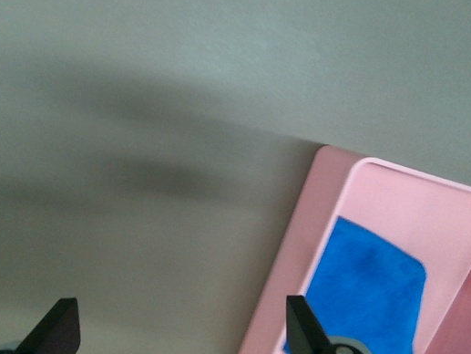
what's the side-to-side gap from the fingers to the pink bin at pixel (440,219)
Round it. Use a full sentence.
To line the gripper up with the pink bin, it needs to move 27 centimeters to the right.
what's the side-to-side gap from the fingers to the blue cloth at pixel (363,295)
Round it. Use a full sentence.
To line the gripper up with the blue cloth, it needs to move 18 centimeters to the right.
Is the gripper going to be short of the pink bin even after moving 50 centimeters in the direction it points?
No
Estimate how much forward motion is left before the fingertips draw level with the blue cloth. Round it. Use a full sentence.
The forward offset of the blue cloth from the gripper's fingertips along the approach axis is 20 centimeters.
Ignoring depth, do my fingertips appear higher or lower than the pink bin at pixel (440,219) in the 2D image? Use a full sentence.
The fingertips are lower in the 2D image.
